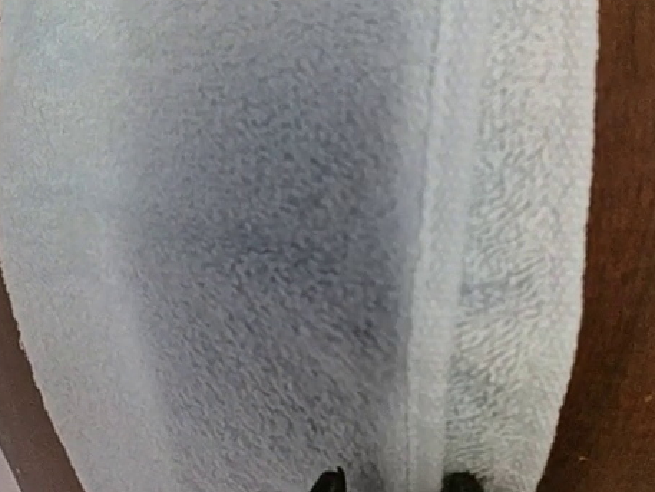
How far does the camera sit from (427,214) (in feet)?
0.236

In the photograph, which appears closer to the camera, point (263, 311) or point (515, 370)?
point (515, 370)

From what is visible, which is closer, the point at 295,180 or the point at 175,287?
the point at 295,180

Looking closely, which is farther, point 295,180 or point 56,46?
point 56,46

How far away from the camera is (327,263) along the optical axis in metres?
0.084

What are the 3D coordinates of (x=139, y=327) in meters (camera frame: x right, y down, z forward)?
(-0.051, 0.022, 0.122)

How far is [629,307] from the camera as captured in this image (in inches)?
2.54

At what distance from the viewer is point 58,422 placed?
0.168 meters

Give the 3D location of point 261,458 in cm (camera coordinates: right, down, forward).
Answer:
(-1.7, 5.1, 11.0)

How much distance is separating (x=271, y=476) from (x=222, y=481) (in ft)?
0.071

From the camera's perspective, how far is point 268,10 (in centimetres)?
7.7

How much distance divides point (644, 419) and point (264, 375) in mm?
76

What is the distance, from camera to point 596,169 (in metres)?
0.062

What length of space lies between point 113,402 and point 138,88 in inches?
3.91

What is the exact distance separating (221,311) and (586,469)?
0.267 feet

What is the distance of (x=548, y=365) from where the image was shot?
0.072m

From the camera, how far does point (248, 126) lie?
0.086 meters

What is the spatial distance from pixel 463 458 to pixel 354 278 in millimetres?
40

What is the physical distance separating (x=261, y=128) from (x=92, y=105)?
0.056 meters

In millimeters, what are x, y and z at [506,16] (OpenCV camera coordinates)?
(25, -33, 60)

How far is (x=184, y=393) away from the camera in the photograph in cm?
11.9
